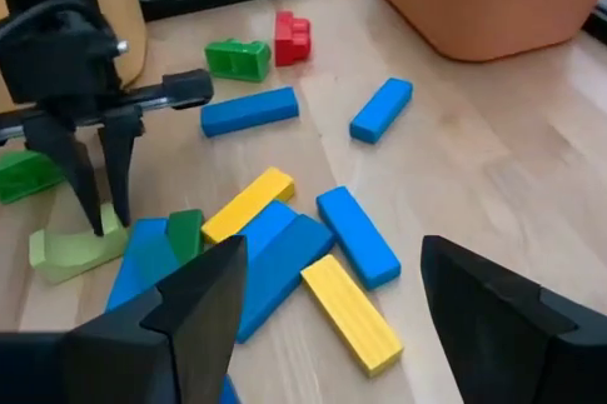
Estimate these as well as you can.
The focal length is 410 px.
Prompt: The red block seen at (292, 28) right of jaws?
A: No
B: Yes
Response: A: No

Prompt: If the yellow-green block seen at (64, 254) were slid to the pale yellow block seen at (367, 334), which way would it move in the image, down or up?
A: down
B: up
Response: A: down

Prompt: The pale yellow block seen at (367, 334) left or right of gripper?
A: right
B: left
Response: A: right

